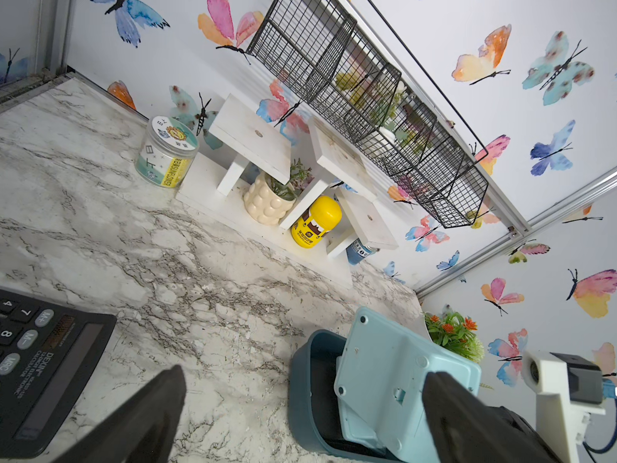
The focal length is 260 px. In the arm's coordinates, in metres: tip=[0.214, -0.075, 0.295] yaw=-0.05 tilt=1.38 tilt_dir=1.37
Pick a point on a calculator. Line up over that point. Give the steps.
Calculator: pixel (15, 348)
Where the gripper would land: below the picture
Gap right in the picture ≈ -0.126 m
Gap up in the picture ≈ 0.079 m
Picture right, in the arm's axes = (cos(yaw), sin(yaw)) = (cos(-0.05), sin(-0.05)) = (0.999, -0.050)
Picture up, in the arm's axes = (-sin(yaw), cos(yaw)) = (0.050, 0.999)
Move = gap right × picture right + gap up × picture up = -0.126 × (0.999, -0.050) + 0.079 × (0.050, 0.999) = (-0.122, 0.085) m
Target = tip + move = (0.214, -0.075) + (-0.122, 0.085) = (0.092, 0.010) m
Distance to move = √((-0.122)² + 0.085²) = 0.149 m
Already lined up (within 0.02 m)? 0.149 ≥ 0.02, so no
